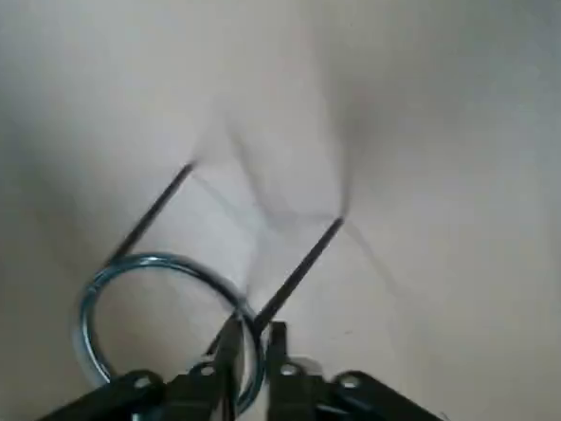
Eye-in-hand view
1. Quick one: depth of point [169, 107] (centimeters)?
About 24.7 centimeters.
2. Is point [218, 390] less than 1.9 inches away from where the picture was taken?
No.
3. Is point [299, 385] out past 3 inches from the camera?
Yes.
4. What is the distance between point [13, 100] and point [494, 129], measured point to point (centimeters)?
About 32.6 centimeters.
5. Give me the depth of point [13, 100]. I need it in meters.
About 0.261 meters.
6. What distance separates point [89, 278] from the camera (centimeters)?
About 29.8 centimeters.
